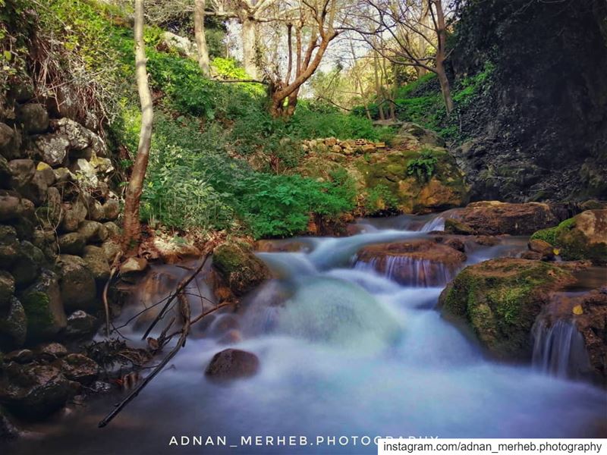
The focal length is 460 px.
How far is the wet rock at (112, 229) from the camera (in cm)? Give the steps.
Endpoints: (109, 221), (116, 236)
Physical size ≈ 22.7 cm
Size in the image = √((116 - 109)² + (236 - 221)²) = 17 px
Depth = focal length × physical size / size in the image = 460 × 22.7 / 17 = 614.2 cm
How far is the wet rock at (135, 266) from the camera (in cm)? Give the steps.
Endpoints: (120, 267), (147, 263)
Physical size ≈ 37.2 cm
Size in the image = √((147 - 120)² + (267 - 263)²) = 27 px
Depth = focal length × physical size / size in the image = 460 × 37.2 / 27 = 633.8 cm
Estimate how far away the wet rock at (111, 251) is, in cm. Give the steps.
Endpoints: (105, 241), (115, 259)
Physical size ≈ 26.0 cm
Size in the image = √((115 - 105)² + (259 - 241)²) = 21 px
Depth = focal length × physical size / size in the image = 460 × 26.0 / 21 = 569.5 cm
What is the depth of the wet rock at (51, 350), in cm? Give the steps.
Endpoints: (38, 354), (66, 347)
Physical size ≈ 27.8 cm
Size in the image = √((66 - 38)² + (354 - 347)²) = 29 px
Depth = focal length × physical size / size in the image = 460 × 27.8 / 29 = 441.0 cm
